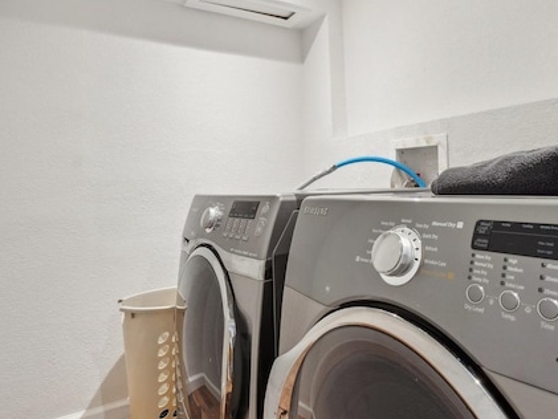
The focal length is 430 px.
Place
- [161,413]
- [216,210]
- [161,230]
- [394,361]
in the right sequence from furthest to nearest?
[161,230] > [161,413] > [216,210] > [394,361]

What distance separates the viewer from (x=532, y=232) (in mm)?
428

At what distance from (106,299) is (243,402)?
1143mm

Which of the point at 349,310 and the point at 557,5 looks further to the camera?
the point at 557,5

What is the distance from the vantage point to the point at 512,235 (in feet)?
1.45

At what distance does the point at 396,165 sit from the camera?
1.68 metres

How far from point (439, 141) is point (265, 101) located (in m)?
0.96

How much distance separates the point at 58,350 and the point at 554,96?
6.67ft

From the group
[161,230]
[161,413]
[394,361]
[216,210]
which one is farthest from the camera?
[161,230]

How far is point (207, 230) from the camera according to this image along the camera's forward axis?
1208mm

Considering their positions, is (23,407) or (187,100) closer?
(23,407)

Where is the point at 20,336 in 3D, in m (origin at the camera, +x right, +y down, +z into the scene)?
(-0.99, 0.49, 1.70)

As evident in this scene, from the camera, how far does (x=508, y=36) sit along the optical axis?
144 cm

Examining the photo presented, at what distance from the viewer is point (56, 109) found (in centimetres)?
177

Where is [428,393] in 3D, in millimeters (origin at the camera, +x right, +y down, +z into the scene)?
(180, 220, 505)

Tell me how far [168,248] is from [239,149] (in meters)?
0.59

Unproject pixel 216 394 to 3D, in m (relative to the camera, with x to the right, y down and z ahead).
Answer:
(-0.14, 0.43, 1.02)

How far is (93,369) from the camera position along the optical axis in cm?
183

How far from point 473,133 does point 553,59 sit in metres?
0.32

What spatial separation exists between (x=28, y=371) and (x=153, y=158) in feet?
3.21

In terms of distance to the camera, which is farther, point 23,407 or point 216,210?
point 23,407

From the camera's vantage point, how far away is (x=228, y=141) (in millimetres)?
2127

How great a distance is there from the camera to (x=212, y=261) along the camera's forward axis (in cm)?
111
